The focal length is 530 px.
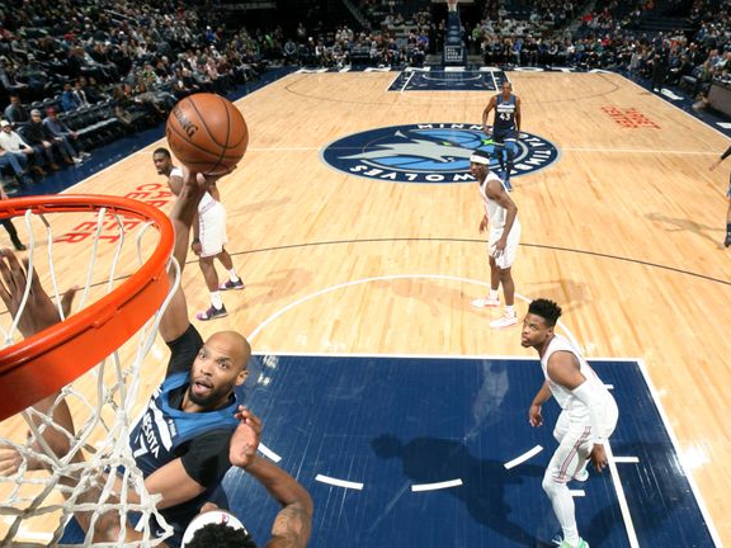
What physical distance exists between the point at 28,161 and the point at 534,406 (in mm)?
10726

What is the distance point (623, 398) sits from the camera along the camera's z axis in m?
4.38

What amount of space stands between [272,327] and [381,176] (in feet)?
16.5

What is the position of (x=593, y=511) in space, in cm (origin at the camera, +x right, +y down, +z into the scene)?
(152, 159, 346)

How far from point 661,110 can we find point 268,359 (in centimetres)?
1407

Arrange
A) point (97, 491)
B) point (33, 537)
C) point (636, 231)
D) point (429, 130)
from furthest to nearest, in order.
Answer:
point (429, 130) → point (636, 231) → point (33, 537) → point (97, 491)

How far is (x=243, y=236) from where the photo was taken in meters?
7.88

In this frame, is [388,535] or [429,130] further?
[429,130]

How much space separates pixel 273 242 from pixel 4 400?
6383 millimetres

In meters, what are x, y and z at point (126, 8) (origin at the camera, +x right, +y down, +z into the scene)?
(-9.21, -10.31, 21.56)

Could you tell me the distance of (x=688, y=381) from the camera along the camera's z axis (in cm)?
454

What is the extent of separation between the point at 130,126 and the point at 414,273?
10.2 m

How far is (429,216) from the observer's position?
320 inches

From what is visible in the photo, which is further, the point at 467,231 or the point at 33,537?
the point at 467,231

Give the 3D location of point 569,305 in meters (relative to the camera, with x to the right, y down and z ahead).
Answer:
(2.25, 0.34, 5.73)

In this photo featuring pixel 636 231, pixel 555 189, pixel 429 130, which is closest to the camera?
pixel 636 231

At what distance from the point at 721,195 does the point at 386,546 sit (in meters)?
8.26

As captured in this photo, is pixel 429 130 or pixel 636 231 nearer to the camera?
pixel 636 231

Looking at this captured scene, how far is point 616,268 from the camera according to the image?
644cm

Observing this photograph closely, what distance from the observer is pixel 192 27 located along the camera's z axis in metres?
23.2

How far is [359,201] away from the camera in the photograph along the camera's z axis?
8919 mm

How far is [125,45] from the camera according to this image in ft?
57.7

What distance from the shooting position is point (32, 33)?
16.2 meters
